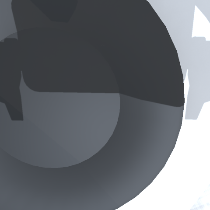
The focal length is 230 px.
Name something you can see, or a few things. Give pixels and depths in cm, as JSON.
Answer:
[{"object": "plate", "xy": [65, 102], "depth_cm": 14.8}]

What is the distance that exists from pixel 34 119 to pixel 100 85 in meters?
0.051

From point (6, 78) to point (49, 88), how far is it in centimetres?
2.9

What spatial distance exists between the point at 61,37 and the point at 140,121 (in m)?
0.071

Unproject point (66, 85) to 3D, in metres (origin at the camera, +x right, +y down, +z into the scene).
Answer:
(-0.025, -0.013, 0.145)

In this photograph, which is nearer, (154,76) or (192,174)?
(154,76)

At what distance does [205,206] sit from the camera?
0.175m

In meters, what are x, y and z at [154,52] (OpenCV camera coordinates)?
(0.028, -0.029, 0.129)

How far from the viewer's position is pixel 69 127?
0.153 meters

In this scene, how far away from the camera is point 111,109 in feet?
0.489

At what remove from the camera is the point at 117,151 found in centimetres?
15.3

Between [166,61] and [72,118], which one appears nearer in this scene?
[166,61]

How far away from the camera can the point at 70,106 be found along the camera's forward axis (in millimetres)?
149

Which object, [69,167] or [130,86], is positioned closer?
[130,86]

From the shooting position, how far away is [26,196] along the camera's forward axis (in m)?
0.160

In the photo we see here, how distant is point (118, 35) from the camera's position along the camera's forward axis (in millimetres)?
130

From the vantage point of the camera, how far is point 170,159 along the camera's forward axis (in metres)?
0.163

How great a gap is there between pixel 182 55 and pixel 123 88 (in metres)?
0.042
